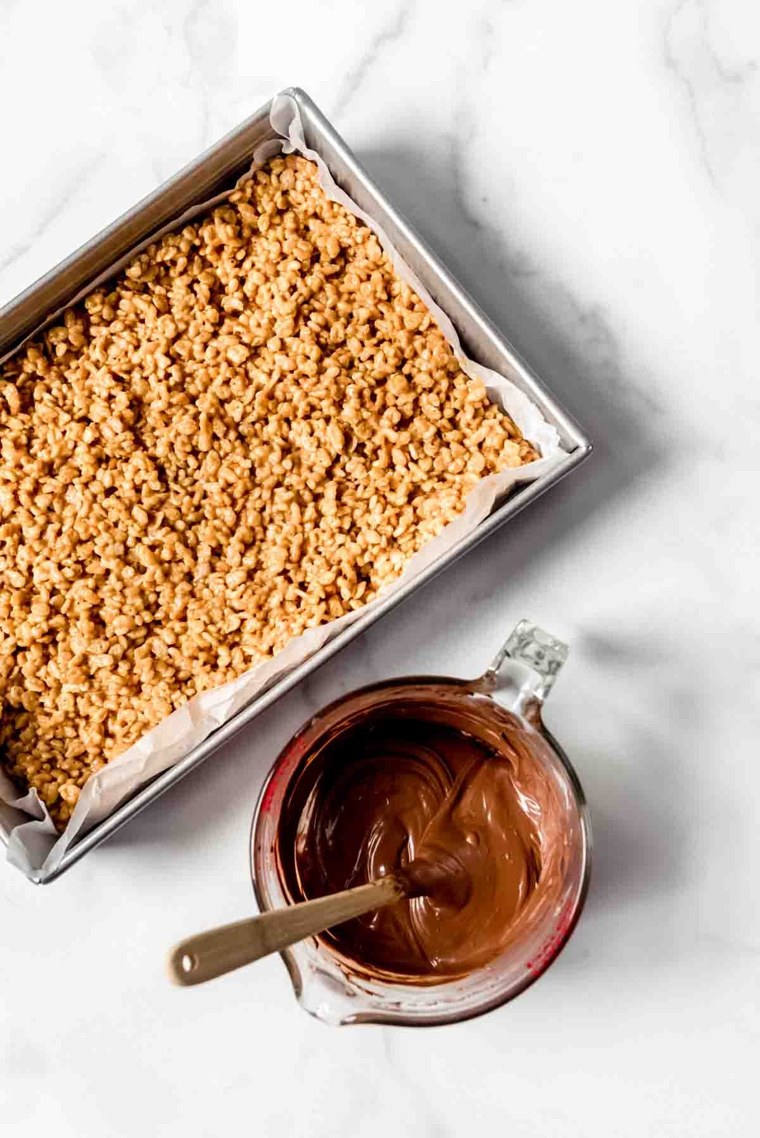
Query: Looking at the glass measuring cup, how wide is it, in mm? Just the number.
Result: 161
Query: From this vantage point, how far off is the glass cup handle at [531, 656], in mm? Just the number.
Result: 902
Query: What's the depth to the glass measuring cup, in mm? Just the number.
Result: 892
